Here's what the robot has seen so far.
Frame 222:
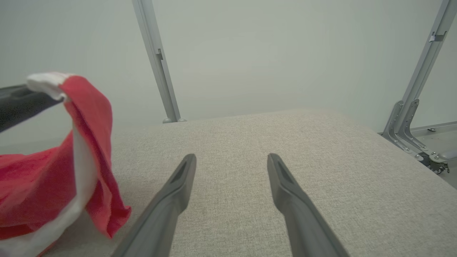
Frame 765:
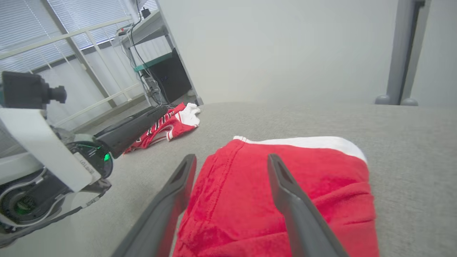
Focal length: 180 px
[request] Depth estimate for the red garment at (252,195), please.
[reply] Around 0.16 metres.
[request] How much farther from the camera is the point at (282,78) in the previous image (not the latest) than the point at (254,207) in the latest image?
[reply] 0.51 metres.
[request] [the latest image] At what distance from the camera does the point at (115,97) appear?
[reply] Around 2.84 metres.
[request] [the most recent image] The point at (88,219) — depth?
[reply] Around 0.31 metres.
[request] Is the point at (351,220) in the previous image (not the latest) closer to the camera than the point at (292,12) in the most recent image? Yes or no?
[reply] Yes.
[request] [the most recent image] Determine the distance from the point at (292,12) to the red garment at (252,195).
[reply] Around 0.64 metres.
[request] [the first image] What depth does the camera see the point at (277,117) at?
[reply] Around 0.42 metres.
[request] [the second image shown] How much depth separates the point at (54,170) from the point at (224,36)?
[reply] Around 0.63 metres.
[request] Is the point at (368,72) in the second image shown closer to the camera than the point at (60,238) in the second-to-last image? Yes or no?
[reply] No.
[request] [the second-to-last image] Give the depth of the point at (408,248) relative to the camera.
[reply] Around 0.15 metres.
